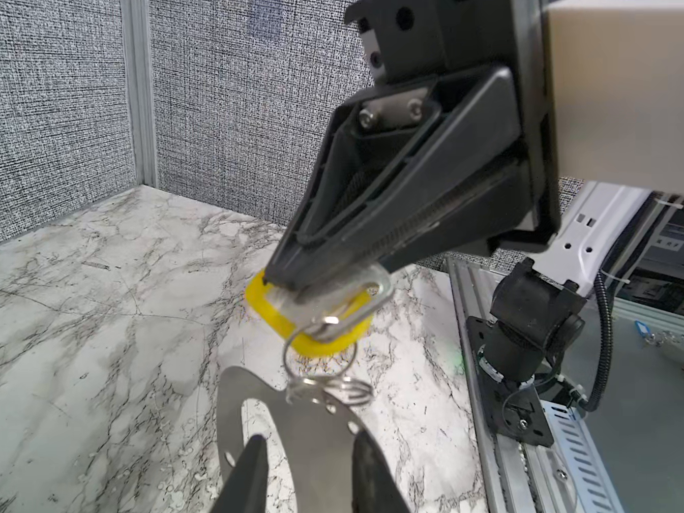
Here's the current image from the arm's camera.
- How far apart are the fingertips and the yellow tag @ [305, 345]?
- The fingertips are 1.4 in from the yellow tag @ [305, 345].
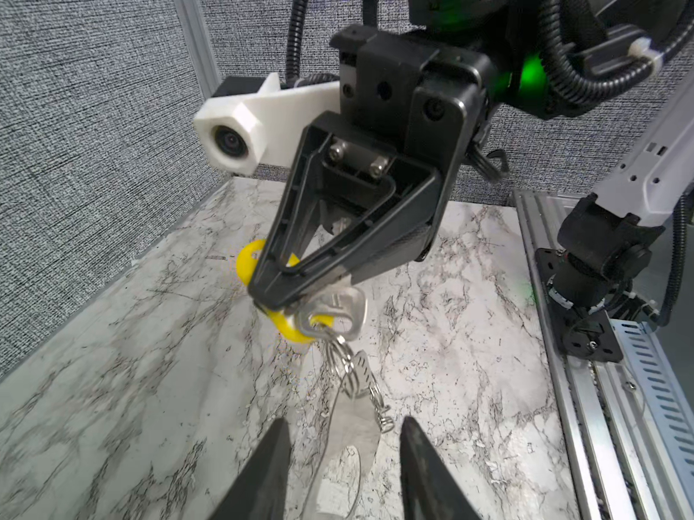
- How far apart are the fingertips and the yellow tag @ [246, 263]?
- The fingertips are 2.7 in from the yellow tag @ [246, 263].
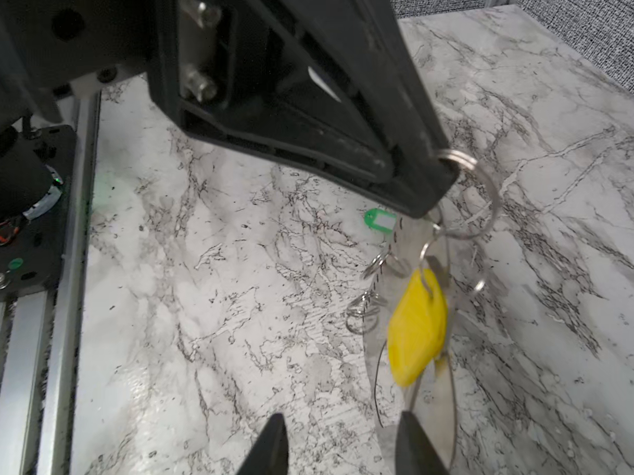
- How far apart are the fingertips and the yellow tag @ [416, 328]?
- The fingertips are 1.3 in from the yellow tag @ [416, 328].
